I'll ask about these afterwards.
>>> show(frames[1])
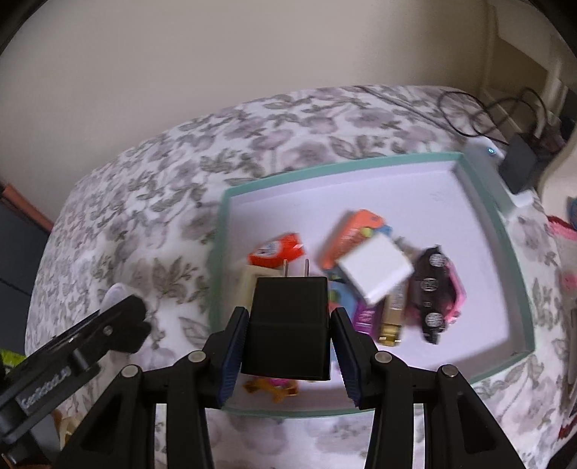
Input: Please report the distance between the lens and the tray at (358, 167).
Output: 24.0cm.
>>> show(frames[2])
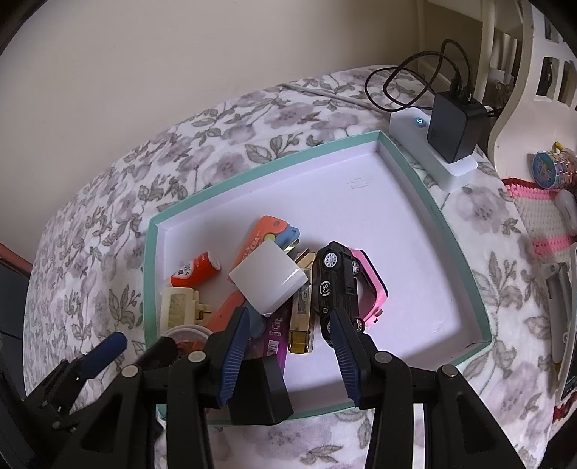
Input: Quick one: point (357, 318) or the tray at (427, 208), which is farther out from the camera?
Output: The tray at (427, 208) is more distant.
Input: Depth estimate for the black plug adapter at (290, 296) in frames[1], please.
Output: 11.3cm from the camera.
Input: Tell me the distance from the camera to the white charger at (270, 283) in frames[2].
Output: It's 15.5cm away.
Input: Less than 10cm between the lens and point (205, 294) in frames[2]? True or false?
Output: False
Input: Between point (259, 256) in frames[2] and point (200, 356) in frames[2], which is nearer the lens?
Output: It's point (200, 356) in frames[2].
